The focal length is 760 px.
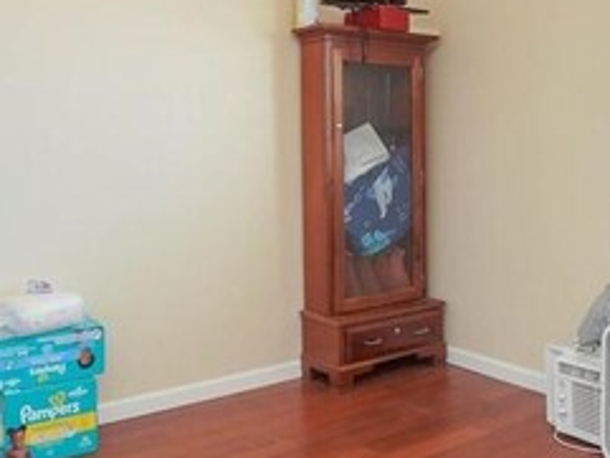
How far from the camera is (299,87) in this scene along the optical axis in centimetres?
352

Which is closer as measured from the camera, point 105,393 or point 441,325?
point 105,393

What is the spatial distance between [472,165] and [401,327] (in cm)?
84

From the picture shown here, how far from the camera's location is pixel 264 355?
11.4ft

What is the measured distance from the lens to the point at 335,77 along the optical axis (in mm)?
3330

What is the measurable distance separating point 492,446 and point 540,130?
1.37 metres

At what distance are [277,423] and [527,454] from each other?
0.97 m

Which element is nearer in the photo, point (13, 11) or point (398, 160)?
point (13, 11)

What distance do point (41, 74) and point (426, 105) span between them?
173 cm

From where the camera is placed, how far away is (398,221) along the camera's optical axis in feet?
11.8

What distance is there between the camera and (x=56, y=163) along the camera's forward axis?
297 centimetres

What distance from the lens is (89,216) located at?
3.04 m

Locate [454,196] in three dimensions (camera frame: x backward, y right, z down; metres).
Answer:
(-3.65, 0.75, -0.16)

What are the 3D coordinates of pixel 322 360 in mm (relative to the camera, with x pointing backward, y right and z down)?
(-3412, 96, 590)

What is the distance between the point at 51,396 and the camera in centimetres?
270

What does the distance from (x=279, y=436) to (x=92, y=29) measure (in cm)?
169

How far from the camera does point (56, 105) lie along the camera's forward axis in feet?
9.72

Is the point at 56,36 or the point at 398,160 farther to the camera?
the point at 398,160

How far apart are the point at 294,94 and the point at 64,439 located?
173 centimetres

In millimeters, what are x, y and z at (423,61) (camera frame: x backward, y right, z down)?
(-3636, 593, -812)

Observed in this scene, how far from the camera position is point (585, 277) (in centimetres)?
297
